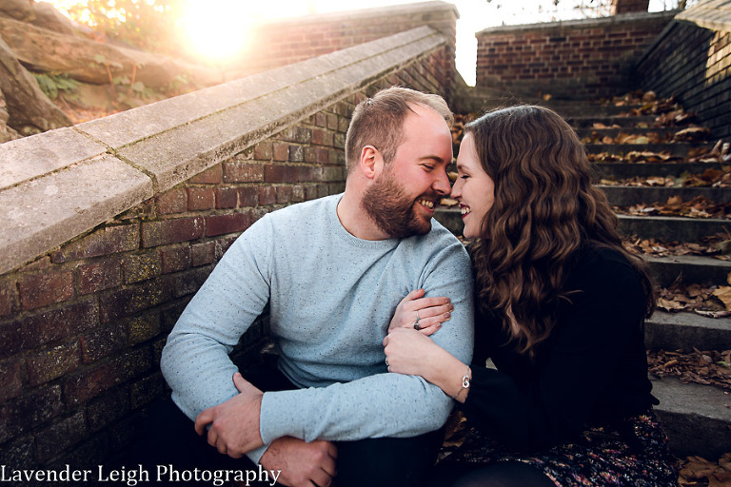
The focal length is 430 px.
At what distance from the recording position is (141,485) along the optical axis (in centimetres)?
151

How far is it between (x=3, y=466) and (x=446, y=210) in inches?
117

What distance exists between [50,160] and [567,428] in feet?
6.06

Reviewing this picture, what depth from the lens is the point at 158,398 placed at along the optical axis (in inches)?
69.4

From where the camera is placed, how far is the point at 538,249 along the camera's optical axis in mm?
1501

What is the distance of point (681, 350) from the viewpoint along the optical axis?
7.33 ft

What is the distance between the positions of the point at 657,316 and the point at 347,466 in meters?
1.95

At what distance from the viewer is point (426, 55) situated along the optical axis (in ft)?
16.2

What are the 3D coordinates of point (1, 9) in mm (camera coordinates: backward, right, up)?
(-3285, -2781, 1785)

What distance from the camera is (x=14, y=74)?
99.9 inches

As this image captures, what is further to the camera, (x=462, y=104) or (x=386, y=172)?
(x=462, y=104)

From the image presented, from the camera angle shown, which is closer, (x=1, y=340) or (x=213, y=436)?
(x=1, y=340)

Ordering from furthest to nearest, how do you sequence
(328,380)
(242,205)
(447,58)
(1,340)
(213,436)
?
(447,58) → (242,205) → (328,380) → (213,436) → (1,340)

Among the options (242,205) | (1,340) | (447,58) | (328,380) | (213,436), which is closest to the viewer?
(1,340)

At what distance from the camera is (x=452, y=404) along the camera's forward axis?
1410mm

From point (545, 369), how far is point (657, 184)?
9.92ft

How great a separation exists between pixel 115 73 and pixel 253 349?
126 inches

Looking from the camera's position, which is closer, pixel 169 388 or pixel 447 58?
pixel 169 388

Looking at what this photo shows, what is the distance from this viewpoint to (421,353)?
4.63 ft

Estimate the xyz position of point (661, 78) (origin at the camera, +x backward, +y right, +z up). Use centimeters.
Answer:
(-577, 397, 222)

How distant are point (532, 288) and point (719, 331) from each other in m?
1.37

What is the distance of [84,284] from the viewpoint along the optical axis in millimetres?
1410

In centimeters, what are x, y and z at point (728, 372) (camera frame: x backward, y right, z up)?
(-202, 171, -61)
